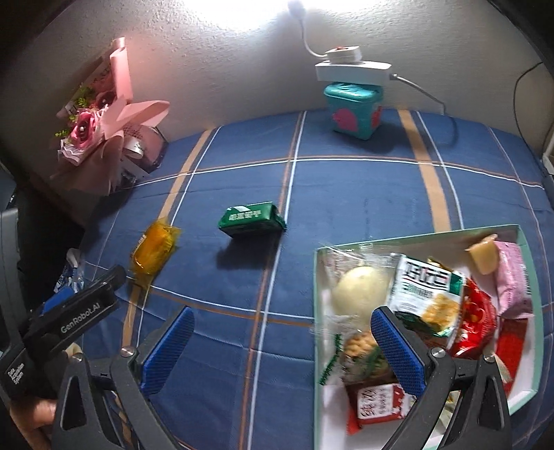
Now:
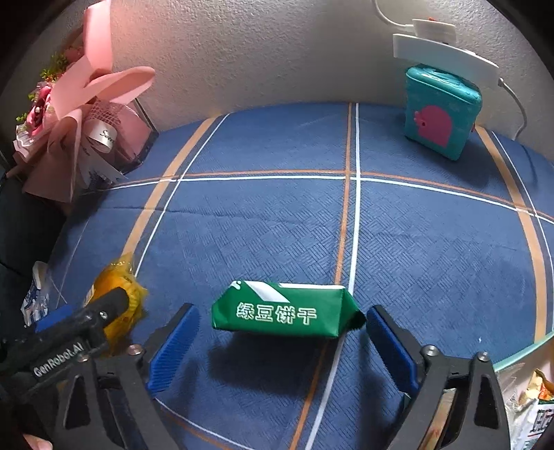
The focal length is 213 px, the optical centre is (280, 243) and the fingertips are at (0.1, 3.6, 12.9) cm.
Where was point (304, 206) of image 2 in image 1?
[264, 178]
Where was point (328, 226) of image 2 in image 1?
[276, 186]
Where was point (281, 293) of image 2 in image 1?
[247, 207]
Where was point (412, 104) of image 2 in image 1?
[331, 109]
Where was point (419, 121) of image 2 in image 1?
[336, 119]
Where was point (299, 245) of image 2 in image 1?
[260, 197]
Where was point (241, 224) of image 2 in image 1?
[231, 192]
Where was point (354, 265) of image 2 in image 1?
[288, 202]
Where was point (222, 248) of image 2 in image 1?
[221, 204]
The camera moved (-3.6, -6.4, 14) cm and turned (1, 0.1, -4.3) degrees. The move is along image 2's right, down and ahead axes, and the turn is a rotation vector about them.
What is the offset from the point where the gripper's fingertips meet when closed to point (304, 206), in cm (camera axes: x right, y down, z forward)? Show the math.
In image 1: (264, 178)
Lens distortion: small
Without the rotation = (264, 178) rotated by (-1, -0.1, 4.3) degrees = (268, 181)
Shift in x = 268 − 304 = -36 px
Pixels from centre = 268 − 280 = -12 px
Depth = (focal length × move right − pixels from centre × move ahead) / shift = (213 × (-3.6) − (-12) × 14) / (-36) = (-766.8 − (-168)) / (-36) = -598.8 / (-36) = 16.6 cm
Right of the camera = (x − centre x) × depth / focal length = (304 − 280) × 16.6 / 213 = 1.9 cm
Down from the camera = (y − centre y) × depth / focal length = (206 − 243) × 16.6 / 213 = -2.9 cm
From the fingertips = (right, down, depth) − fingertips = (1.9, -2.9, 16.6) − (0.1, 3.6, 12.9) = (1.8, -6.5, 3.7) cm
Between the fingers? no
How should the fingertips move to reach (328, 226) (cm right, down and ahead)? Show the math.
In image 1: (276, 186)
Lens distortion: small
Without the rotation = (276, 186) rotated by (-1, -0.1, 4.3) degrees = (280, 190)
Shift in x = 280 − 328 = -48 px
Pixels from centre = 280 − 280 = 0 px
Depth = (focal length × move right − pixels from centre × move ahead) / shift = (213 × (-3.6) − 0 × 14) / (-48) = (-766.8 − 0) / (-48) = -766.8 / (-48) = 16.0 cm
Right of the camera = (x − centre x) × depth / focal length = (328 − 280) × 16.0 / 213 = 3.6 cm
Down from the camera = (y − centre y) × depth / focal length = (226 − 243) × 16.0 / 213 = -1.3 cm
From the fingertips = (right, down, depth) − fingertips = (3.6, -1.3, 16.0) − (0.1, 3.6, 12.9) = (3.5, -4.9, 3.1) cm
Between the fingers? no
